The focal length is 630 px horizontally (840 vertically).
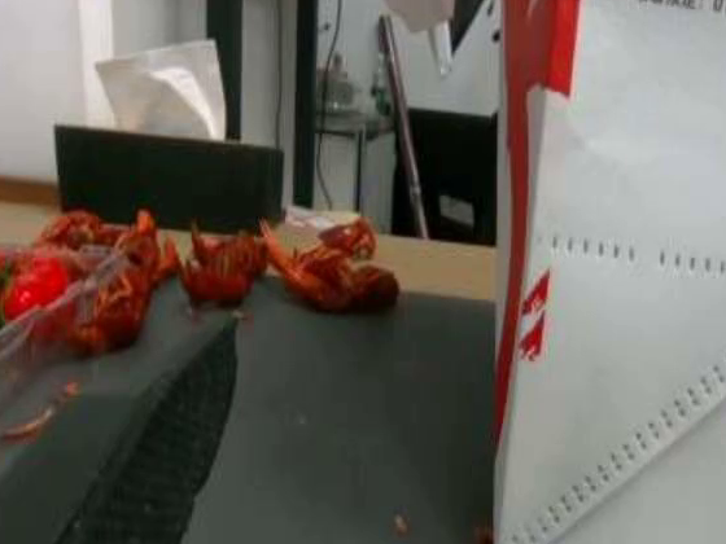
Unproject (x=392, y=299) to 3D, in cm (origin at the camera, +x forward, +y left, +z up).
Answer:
(51.6, -2.5, -1.7)

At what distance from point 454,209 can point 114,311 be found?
2418 millimetres

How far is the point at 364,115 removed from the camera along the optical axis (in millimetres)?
1950

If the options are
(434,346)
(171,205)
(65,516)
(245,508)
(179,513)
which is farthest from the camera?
(171,205)

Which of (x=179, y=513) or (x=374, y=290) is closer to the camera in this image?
(x=179, y=513)

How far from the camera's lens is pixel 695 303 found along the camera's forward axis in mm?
176

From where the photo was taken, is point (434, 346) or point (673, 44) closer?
point (673, 44)

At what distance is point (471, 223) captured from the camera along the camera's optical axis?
107.39 inches

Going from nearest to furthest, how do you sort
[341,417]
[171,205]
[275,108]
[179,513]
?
1. [179,513]
2. [341,417]
3. [171,205]
4. [275,108]

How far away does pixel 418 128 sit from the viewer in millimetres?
2760

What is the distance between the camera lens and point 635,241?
0.589ft

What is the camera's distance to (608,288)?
18.3 cm

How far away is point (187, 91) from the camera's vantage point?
0.74 metres

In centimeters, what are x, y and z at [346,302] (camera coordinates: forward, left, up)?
(49.5, 1.1, -1.8)

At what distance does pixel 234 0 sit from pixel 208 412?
0.89m

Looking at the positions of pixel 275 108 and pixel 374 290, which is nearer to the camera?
pixel 374 290

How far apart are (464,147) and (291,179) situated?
144.2 centimetres

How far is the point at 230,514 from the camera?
260 millimetres

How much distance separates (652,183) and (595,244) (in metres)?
0.02

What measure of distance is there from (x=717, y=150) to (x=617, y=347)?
0.05 metres

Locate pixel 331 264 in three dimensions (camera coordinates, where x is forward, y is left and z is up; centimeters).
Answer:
(52.4, 2.4, 0.4)

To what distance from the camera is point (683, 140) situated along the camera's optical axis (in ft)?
0.57

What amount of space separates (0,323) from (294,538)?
227mm
